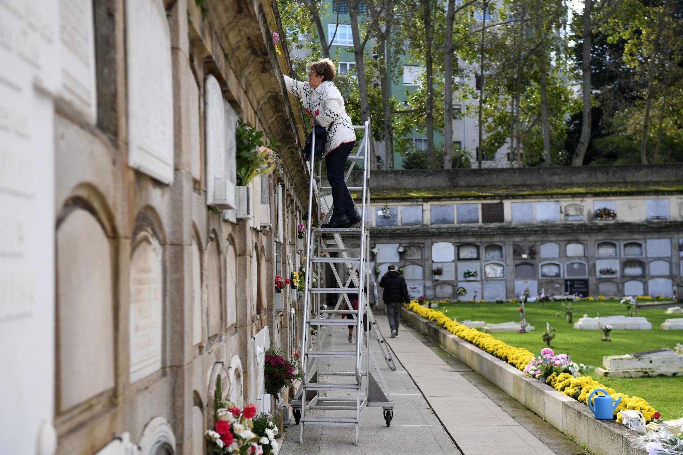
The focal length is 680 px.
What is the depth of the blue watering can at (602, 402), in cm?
575.4
